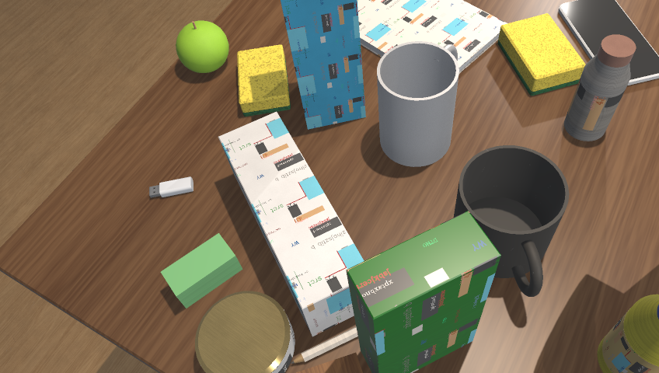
distance from camera to the bottle at pixel (600, 88)?
A) 55 cm B) 97 cm C) 32 cm
A)
How much greater is the camera distance to the plug at pixel (172, 187) than to the can at pixel (245, 336)?
A) 7 cm B) 13 cm C) 23 cm D) 44 cm
B)
Does the mug at pixel (416, 119) sit beyond the 140 cm mark from the camera?
A) No B) Yes
A)
